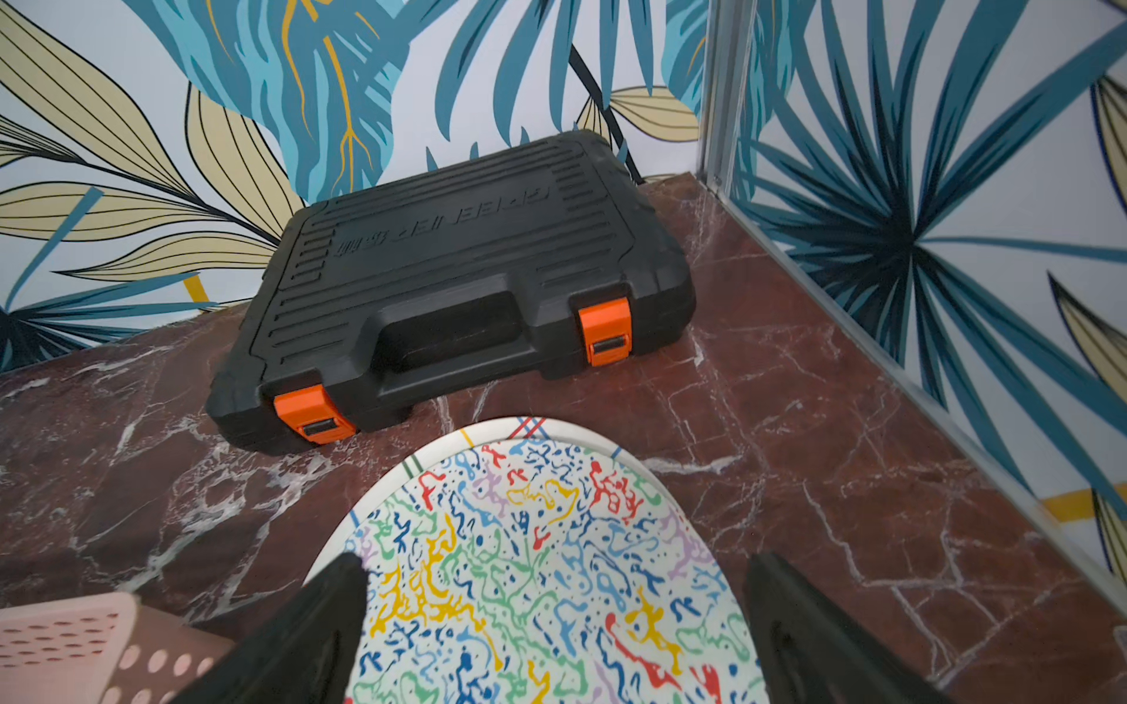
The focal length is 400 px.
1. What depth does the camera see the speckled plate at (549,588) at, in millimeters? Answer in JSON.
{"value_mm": 230}
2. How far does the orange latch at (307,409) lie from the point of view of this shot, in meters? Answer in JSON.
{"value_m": 0.286}
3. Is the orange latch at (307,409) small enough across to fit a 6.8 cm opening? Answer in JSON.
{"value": true}
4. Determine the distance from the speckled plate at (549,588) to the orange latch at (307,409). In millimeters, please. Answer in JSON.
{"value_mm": 205}
